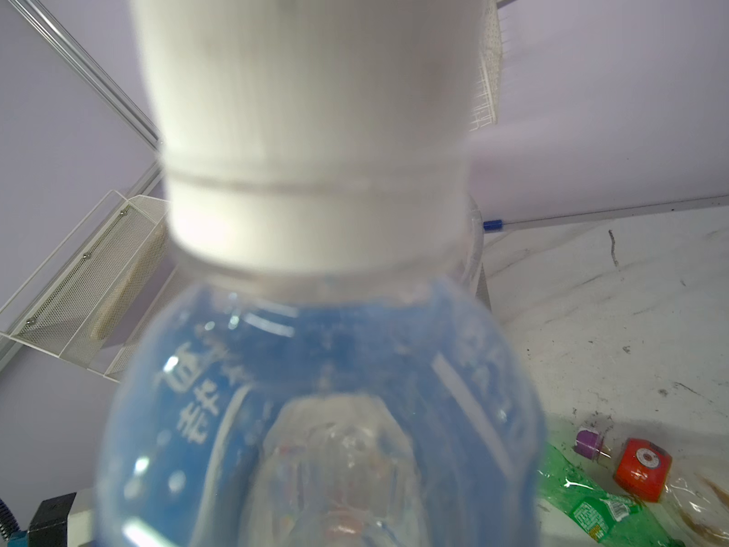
Query: Find the depth of the spot at pixel (632, 60).
Result: The depth is 41.5cm.
Query: Can you measure the spot at pixel (127, 283) to the spot at pixel (23, 258)?
Result: Around 20.1cm.
Query: I want to know how far the spot at pixel (689, 421) is from the camera.
Result: The depth is 39.3cm.
Query: Quick one: depth of the spot at pixel (127, 283)?
Result: The spot at pixel (127, 283) sits about 53.0cm away.
Query: How far is the spot at pixel (23, 258) from me, looking through this camera?
Result: Roughly 51.0cm.
